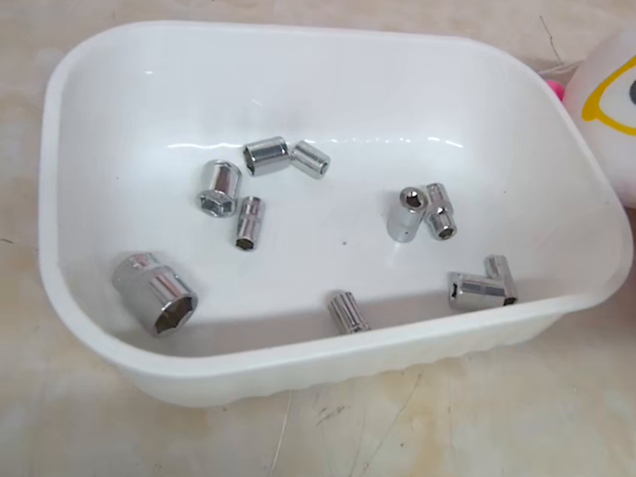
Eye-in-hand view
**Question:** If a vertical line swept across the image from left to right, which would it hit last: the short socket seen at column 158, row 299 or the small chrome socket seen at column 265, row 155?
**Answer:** the small chrome socket

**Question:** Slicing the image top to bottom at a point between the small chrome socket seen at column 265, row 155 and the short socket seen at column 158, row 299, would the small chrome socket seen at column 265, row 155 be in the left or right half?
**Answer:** right

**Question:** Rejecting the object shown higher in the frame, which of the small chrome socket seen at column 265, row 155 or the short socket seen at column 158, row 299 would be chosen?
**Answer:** the short socket

